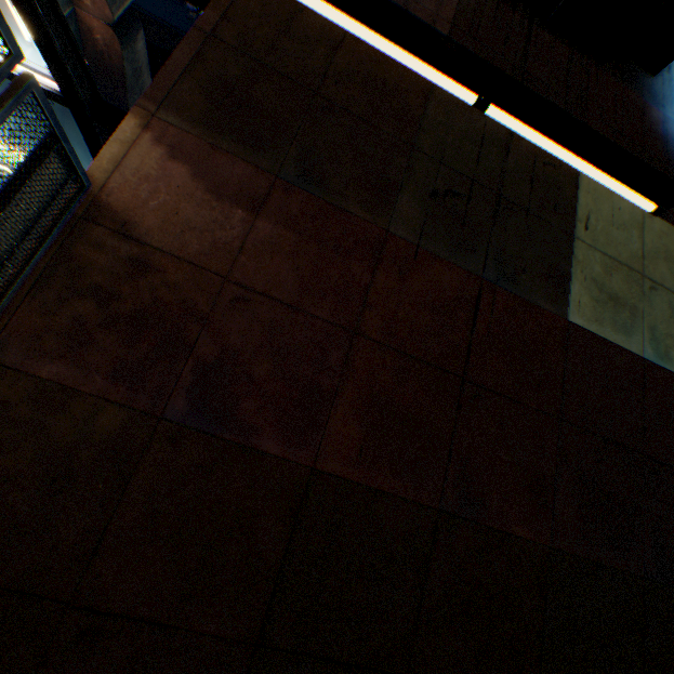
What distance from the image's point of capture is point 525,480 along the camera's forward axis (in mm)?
4194

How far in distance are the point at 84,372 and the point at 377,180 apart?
4.02 meters

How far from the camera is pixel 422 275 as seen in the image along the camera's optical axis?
449 cm

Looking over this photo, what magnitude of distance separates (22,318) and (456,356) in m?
4.48

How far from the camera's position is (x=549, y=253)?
5329 mm

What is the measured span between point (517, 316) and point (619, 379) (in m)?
1.90

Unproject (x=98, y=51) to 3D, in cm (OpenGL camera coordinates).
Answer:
(-842, 1011, -1216)

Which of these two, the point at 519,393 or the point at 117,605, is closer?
the point at 117,605

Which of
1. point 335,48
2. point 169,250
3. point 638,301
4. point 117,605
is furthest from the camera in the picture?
point 638,301

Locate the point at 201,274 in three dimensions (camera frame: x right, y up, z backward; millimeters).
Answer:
(-1420, 660, -3620)

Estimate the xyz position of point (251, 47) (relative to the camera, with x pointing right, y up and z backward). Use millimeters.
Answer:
(-1134, 3846, -4573)

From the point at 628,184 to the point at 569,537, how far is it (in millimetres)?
4000

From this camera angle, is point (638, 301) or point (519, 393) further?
point (638, 301)

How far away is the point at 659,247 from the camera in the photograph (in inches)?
246

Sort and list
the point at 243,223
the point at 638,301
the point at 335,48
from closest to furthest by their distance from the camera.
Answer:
the point at 243,223
the point at 335,48
the point at 638,301

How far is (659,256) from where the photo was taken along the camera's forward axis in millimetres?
6180

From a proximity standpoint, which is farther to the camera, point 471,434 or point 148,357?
point 471,434

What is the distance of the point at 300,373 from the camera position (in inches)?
145

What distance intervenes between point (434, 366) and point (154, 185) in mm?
3751

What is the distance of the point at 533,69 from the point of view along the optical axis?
646 cm

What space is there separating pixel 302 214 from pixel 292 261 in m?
0.64

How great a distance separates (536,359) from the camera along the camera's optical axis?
15.5 feet

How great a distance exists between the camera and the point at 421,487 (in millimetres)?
3774
